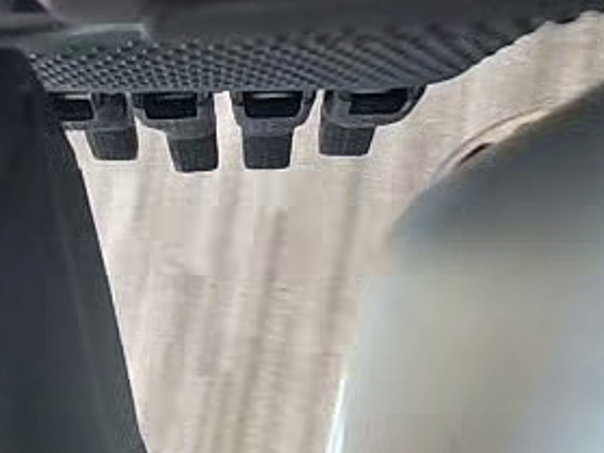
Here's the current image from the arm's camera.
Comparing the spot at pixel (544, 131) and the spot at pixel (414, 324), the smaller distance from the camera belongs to the spot at pixel (414, 324).
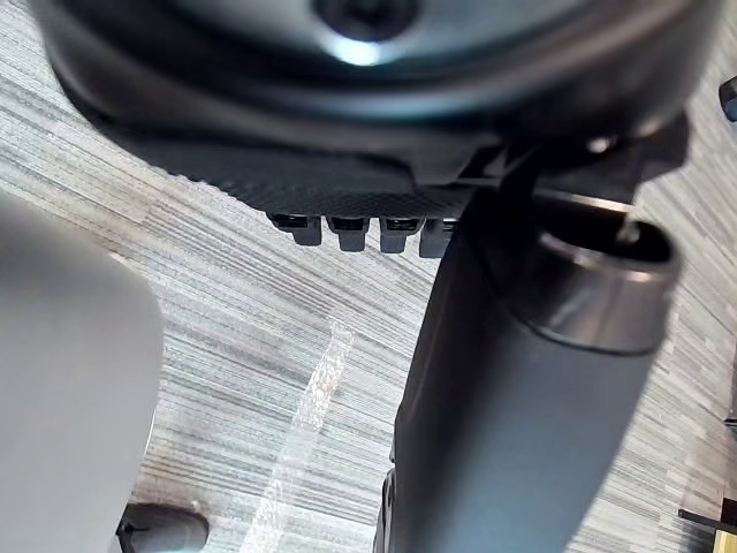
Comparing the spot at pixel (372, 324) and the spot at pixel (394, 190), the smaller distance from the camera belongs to the spot at pixel (394, 190).
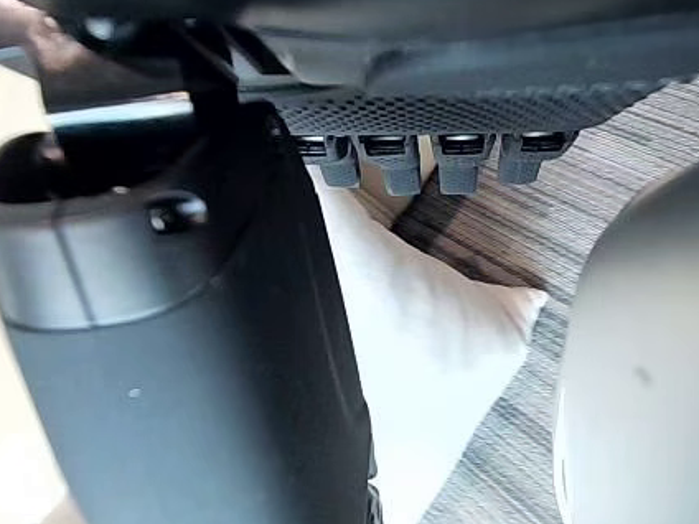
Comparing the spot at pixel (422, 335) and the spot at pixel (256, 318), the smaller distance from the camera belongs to the spot at pixel (256, 318).
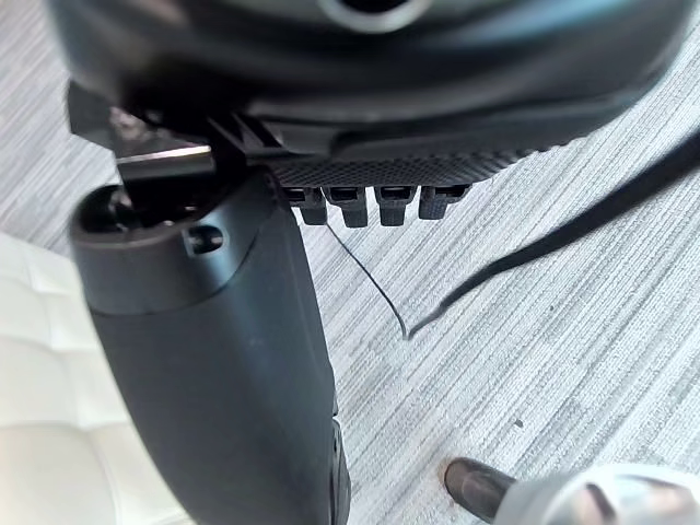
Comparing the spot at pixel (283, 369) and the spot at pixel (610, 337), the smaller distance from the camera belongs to the spot at pixel (283, 369).
